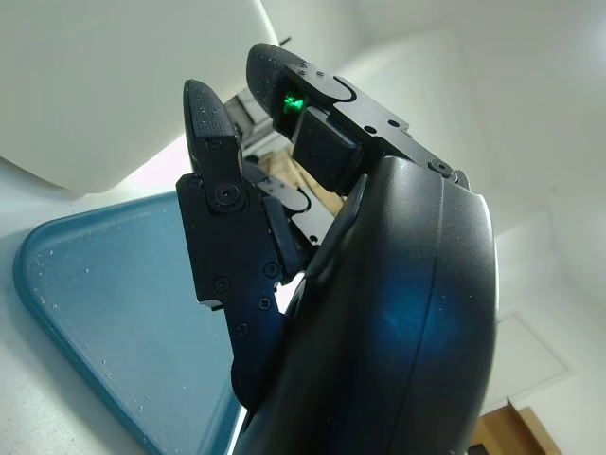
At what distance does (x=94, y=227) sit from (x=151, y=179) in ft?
0.339

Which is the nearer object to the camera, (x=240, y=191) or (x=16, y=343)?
(x=240, y=191)

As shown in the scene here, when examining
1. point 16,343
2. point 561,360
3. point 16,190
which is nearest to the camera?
point 16,343

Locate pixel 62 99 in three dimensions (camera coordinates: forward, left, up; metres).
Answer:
(0.150, 0.123, 0.066)

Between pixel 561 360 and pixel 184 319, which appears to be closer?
pixel 184 319

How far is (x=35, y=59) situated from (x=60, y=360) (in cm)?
14.8

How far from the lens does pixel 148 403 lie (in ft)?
0.545

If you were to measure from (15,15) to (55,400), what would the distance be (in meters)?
0.174

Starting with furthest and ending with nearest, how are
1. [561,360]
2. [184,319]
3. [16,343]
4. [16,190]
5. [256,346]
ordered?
[561,360] → [184,319] → [16,190] → [16,343] → [256,346]

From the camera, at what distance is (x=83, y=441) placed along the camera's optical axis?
12.9cm

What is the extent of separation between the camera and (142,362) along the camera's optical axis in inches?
6.95

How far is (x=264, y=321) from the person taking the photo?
0.074 meters

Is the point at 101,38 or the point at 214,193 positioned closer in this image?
the point at 214,193

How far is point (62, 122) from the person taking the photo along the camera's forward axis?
15.9cm

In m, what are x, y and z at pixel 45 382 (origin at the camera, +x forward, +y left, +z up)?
(0.128, 0.115, -0.074)

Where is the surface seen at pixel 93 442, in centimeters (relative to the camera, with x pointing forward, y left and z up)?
(13.2, 9.6, -10.5)

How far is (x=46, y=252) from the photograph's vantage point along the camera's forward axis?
0.521 feet

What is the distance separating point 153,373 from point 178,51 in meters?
0.192

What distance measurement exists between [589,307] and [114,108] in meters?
3.770

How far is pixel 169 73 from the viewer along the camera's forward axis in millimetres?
161

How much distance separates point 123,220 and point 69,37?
0.128 meters

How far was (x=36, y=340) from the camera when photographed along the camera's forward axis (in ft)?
0.439

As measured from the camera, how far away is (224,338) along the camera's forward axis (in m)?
0.256
